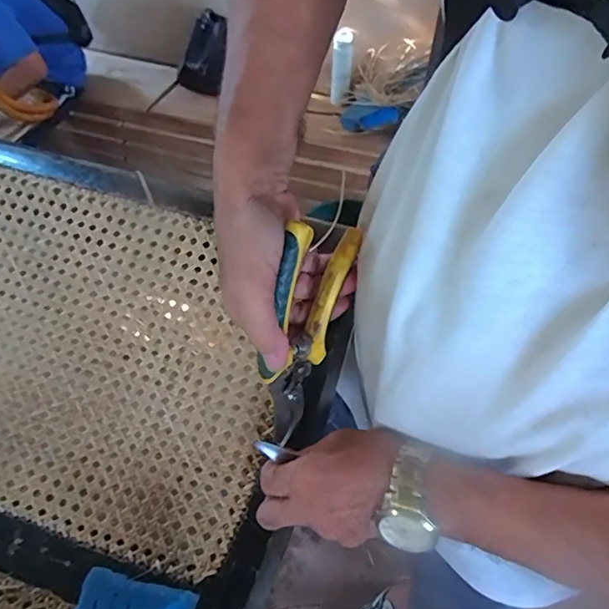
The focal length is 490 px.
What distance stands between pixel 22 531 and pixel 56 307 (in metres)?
0.199

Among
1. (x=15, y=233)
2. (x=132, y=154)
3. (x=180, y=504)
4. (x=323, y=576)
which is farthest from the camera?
(x=132, y=154)

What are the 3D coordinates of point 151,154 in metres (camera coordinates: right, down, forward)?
(-0.548, -0.529, 1.888)

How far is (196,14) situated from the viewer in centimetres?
192.9

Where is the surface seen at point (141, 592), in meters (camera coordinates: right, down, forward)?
(-0.115, 0.203, 0.330)

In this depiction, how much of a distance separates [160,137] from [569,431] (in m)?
1.898

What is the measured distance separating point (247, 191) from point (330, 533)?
0.246 meters

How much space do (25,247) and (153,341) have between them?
0.162 metres

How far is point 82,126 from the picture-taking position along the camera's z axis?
6.048 ft

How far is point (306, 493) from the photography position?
33.6 centimetres

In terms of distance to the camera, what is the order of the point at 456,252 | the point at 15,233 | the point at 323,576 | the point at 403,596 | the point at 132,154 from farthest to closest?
the point at 132,154
the point at 323,576
the point at 403,596
the point at 15,233
the point at 456,252

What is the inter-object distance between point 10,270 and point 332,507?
15.10 inches

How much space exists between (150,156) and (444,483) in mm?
1815

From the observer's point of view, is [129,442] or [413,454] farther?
[129,442]

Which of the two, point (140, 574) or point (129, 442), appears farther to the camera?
point (129, 442)

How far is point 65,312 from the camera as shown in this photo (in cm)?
47.4

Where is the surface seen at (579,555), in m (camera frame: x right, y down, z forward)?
(0.150, 0.137, 0.247)

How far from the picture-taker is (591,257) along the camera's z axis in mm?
203

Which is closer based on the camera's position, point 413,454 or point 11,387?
point 413,454

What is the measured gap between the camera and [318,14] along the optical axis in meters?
0.361

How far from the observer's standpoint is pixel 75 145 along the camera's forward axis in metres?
1.831

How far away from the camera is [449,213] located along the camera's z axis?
244 mm

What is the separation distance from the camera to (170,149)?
1.900 meters
